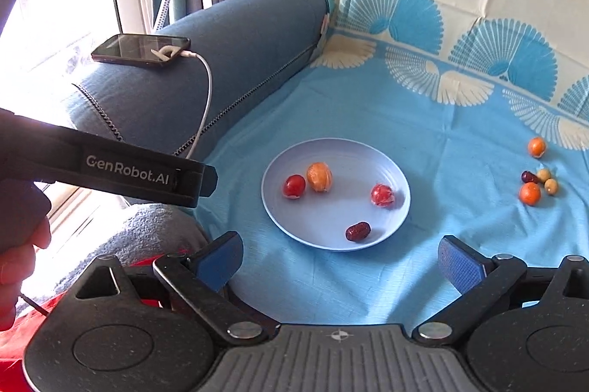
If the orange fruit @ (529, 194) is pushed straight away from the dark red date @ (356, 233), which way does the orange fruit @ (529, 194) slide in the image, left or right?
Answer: right
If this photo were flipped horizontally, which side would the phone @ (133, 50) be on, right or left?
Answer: right
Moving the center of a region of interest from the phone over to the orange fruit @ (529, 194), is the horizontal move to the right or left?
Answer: right
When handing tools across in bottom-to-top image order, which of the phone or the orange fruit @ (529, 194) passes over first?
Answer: the orange fruit
